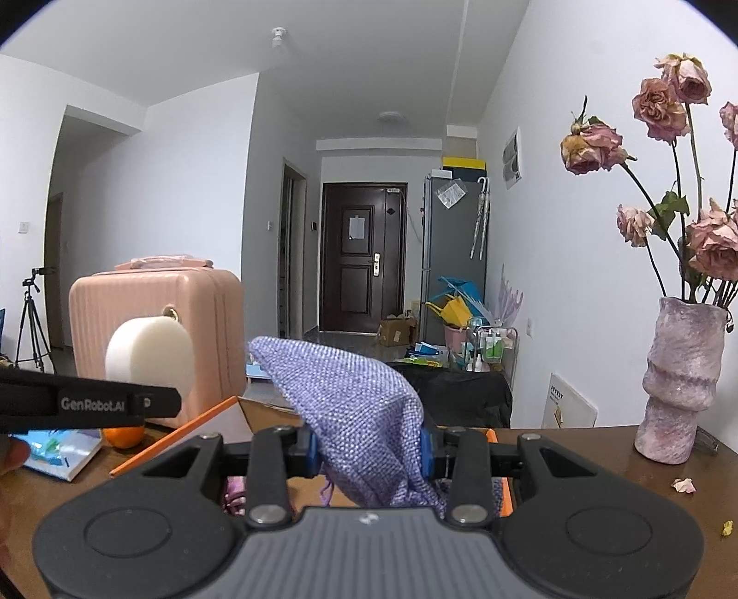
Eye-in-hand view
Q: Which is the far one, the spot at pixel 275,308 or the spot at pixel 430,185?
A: That would be the spot at pixel 275,308.
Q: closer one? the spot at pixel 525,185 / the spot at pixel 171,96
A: The spot at pixel 525,185 sits closer.
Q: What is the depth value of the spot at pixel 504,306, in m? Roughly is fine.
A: It's roughly 2.2 m from the lens.
